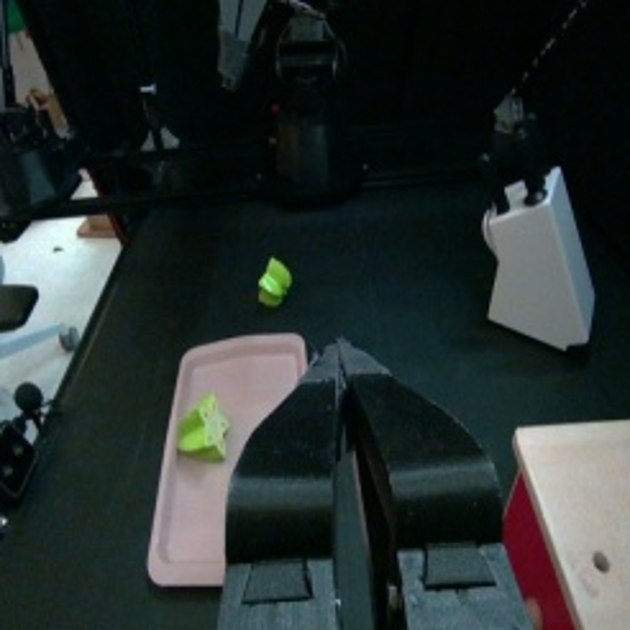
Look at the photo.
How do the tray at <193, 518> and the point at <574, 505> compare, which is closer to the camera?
The point at <574, 505> is the nearer one.
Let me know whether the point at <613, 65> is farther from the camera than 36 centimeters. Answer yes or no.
yes
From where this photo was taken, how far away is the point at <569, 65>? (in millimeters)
Maybe 704 millimeters.
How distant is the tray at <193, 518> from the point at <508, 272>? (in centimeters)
39.4 centimeters or so.
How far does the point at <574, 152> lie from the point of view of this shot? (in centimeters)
Around 69.9 centimeters.
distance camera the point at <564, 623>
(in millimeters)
Roughly 224 millimeters.
